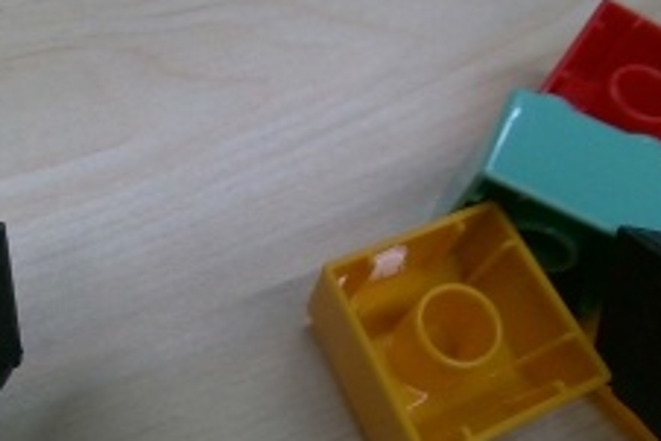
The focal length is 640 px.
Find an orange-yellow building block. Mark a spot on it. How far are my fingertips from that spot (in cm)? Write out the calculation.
Where the fingertips would meet: pixel (302, 261), depth ~ 11.4 cm
Orange-yellow building block: pixel (451, 343), depth ~ 10.4 cm
Ahead = object depth - fingertip depth = 10.4 - 11.4 = -1.0 cm
Right of the fingertips ~ 2.4 cm
Down from the fingertips ~ 1.3 cm
Total distance = sqrt(ahead**2 + right**2 + down**2) = sqrt((-1.0)**2 + 2.4**2 + 1.3**2) = 2.9 cm
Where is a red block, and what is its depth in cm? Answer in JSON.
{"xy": [633, 77], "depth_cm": 11.9}
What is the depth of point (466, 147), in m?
0.135
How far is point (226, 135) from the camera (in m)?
0.133
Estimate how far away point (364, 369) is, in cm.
9.6
